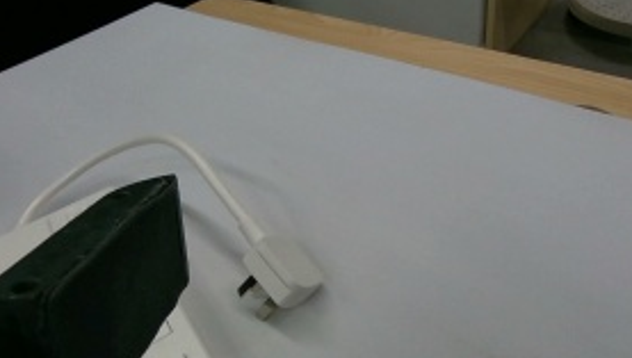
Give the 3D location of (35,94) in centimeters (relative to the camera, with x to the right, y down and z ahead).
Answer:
(-27.3, -8.4, 51.2)

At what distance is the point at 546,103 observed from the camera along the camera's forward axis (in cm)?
38.1

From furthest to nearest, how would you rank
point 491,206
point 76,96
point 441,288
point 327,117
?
point 76,96 > point 327,117 > point 491,206 > point 441,288

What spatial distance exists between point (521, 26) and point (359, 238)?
1652mm

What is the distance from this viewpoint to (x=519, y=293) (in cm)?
25.8

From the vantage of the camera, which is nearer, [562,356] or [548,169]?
[562,356]

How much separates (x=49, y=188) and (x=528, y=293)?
31.8 centimetres

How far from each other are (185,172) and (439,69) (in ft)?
0.86

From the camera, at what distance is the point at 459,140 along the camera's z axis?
36.2 centimetres

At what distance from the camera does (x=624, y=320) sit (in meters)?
0.24

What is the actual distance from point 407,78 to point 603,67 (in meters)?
1.36

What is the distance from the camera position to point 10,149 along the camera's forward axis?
0.44 meters

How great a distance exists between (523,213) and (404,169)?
0.09 m

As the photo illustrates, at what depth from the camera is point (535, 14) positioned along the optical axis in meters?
1.75

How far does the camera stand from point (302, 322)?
26.7 centimetres

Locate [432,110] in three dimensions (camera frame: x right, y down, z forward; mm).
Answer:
(96, -56, 396)

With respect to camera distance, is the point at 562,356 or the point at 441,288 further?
the point at 441,288

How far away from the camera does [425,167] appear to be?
34.6cm

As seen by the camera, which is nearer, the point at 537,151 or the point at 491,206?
the point at 491,206

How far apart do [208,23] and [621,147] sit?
18.23 inches

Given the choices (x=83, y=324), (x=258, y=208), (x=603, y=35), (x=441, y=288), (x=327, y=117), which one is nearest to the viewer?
(x=83, y=324)

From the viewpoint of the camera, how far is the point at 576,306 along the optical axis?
246mm

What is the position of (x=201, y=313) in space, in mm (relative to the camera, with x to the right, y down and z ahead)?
(-61, 73, 282)
